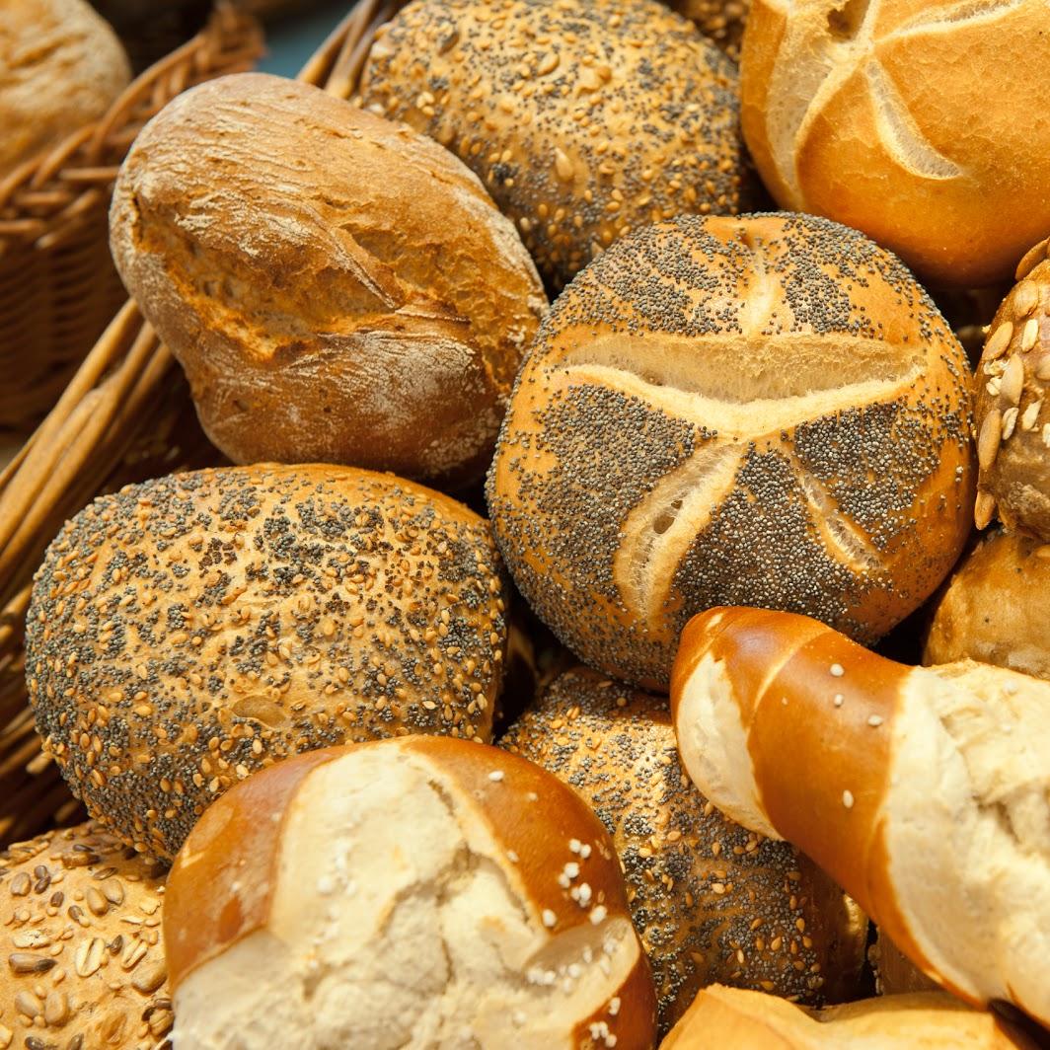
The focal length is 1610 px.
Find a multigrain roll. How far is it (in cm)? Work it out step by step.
Position in the image: (253, 633)
Endpoints: (31, 691), (496, 569)
Apparent span = sqrt((496 - 31)**2 + (691 - 569)**2) = 481 px
True span ~ 9.8 cm
Distance = focal length * true span / apparent span = 1610 * 9.8 / 481 = 32.8 cm
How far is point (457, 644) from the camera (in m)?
0.336
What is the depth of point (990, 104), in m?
0.323
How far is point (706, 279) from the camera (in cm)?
32.5
